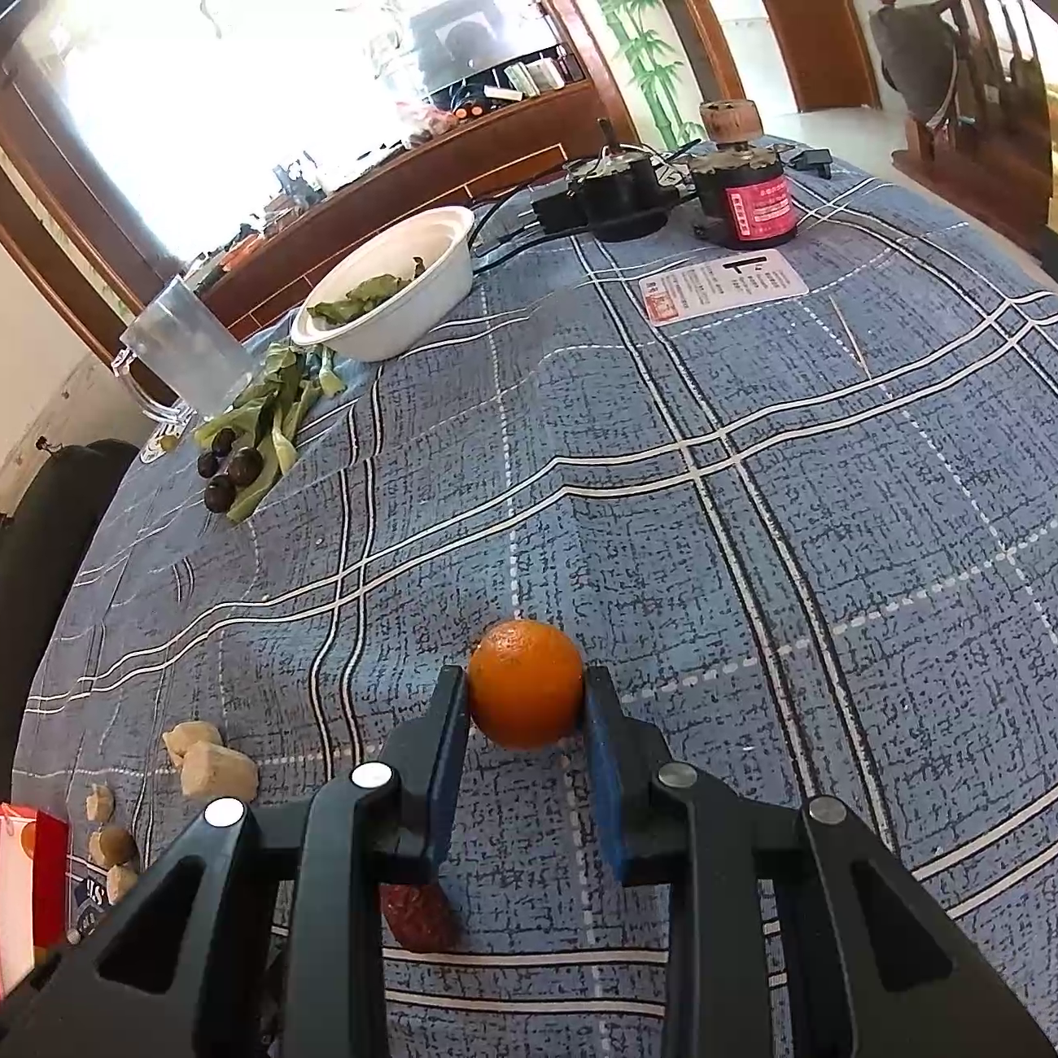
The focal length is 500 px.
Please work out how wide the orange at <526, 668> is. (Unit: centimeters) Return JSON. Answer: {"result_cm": 2.6}
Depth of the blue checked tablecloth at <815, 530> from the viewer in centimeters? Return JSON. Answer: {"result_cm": 13.0}
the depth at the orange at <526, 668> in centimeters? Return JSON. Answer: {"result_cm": 10.8}
